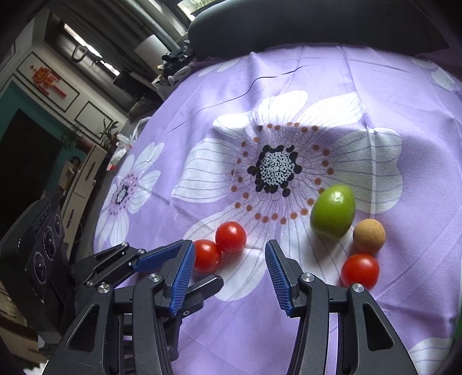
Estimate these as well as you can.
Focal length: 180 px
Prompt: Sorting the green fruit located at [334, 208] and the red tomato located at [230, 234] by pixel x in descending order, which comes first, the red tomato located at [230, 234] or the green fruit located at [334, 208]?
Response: the green fruit

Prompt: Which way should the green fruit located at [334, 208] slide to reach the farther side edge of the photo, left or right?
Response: left

